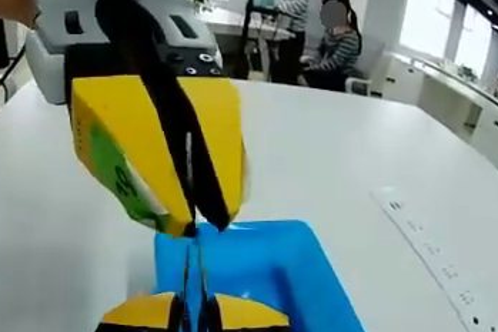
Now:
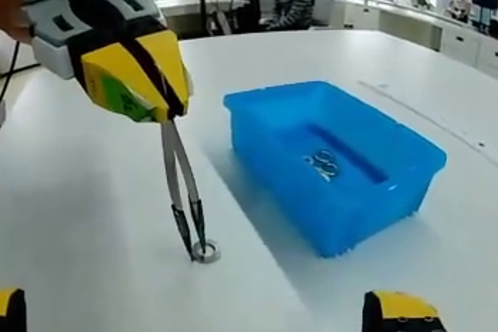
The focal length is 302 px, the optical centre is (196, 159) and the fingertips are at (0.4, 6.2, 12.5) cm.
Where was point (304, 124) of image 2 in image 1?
[268, 266]
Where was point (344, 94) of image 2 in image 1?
[319, 251]
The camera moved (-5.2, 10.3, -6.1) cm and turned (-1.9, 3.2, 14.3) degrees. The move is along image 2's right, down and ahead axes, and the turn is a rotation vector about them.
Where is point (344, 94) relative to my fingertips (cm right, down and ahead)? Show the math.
Match in image 1: (319, 251)
Lens distortion: too large to triangulate
Depth ≈ 26.6 cm
Right of the camera ≈ 14.5 cm
Down from the camera ≈ -6.4 cm
From the fingertips = (right, down, depth) − fingertips = (14.5, -6.4, 26.6) − (0.4, 6.2, 12.5) = (14.1, -12.6, 14.1) cm
Between the fingers? no
